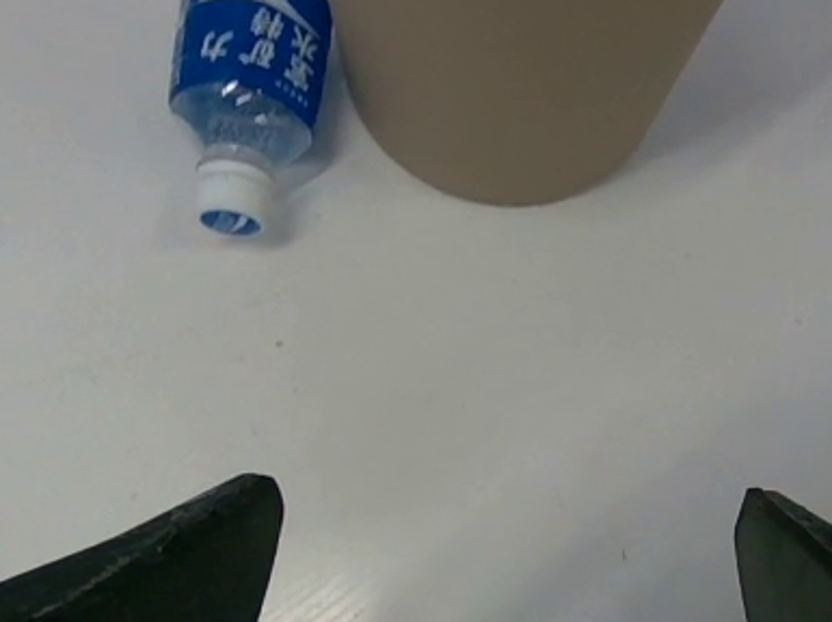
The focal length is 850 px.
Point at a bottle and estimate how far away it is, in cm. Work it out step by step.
Position in the image: (251, 44)
Edge pixels: (175, 44), (325, 68)
Apparent size = √((325 - 175)² + (68 - 44)²) = 152 px
Real size ≈ 6.2 cm
Depth = focal length × real size / apparent size = 850 × 6.2 / 152 = 34.7 cm
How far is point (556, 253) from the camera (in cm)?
40.6
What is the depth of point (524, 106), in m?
0.33
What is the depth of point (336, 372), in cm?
37.5
